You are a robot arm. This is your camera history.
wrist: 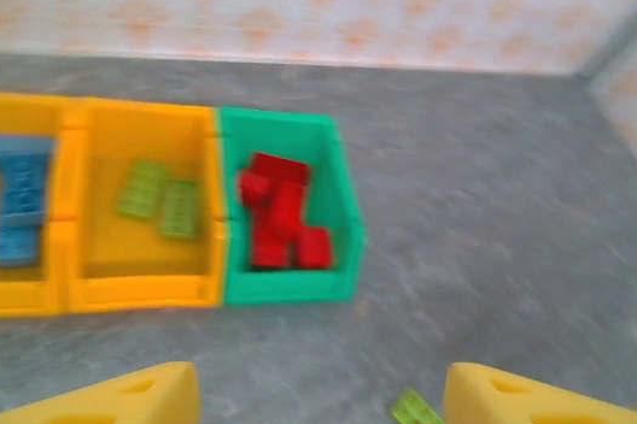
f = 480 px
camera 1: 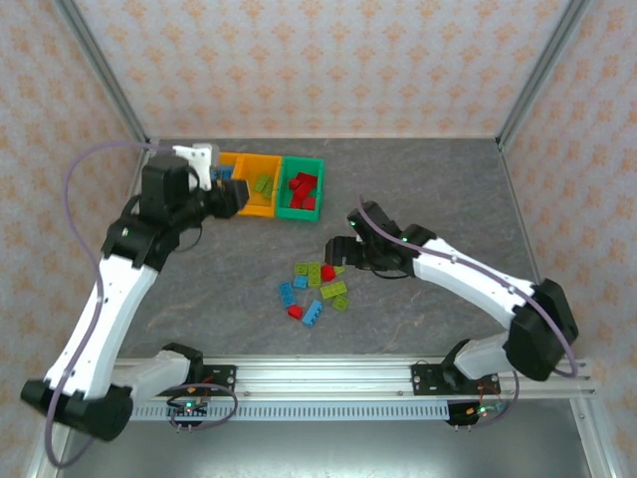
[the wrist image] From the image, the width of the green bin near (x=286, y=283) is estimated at 12.3 cm.
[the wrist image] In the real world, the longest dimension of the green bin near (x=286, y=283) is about 18.5 cm.
